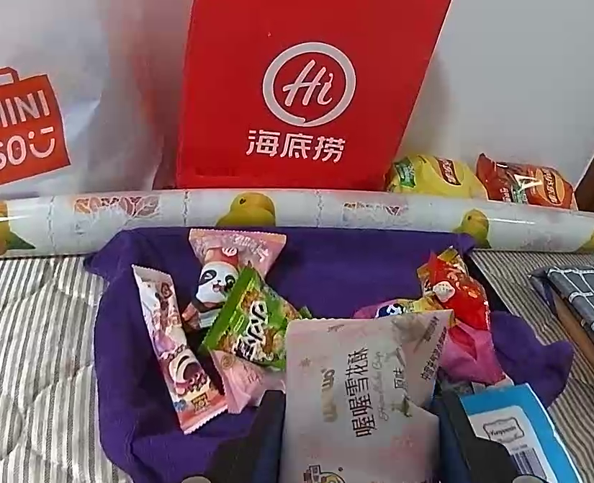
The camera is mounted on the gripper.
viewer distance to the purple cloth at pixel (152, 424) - 9.2 inches
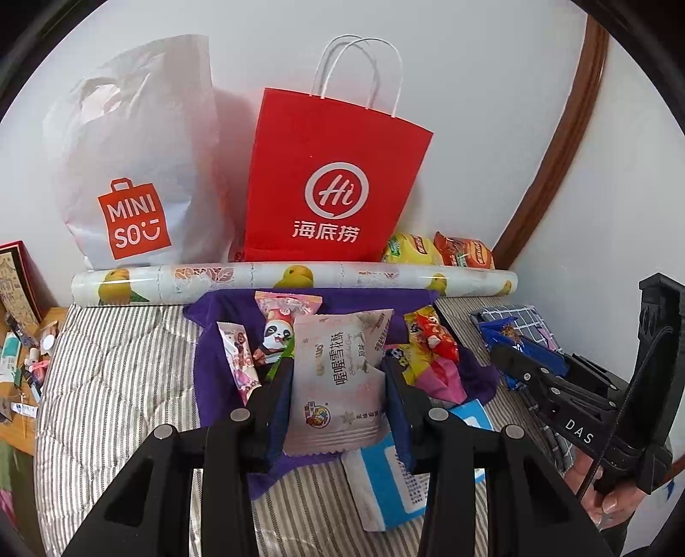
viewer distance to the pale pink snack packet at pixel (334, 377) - 4.0 inches
